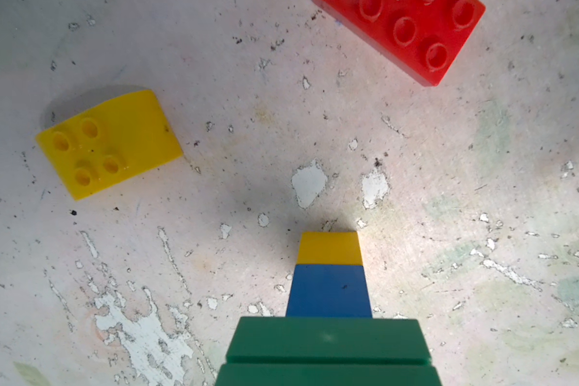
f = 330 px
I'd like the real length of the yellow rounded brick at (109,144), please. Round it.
roughly 6 centimetres
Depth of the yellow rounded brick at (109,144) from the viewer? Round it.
roughly 15 centimetres
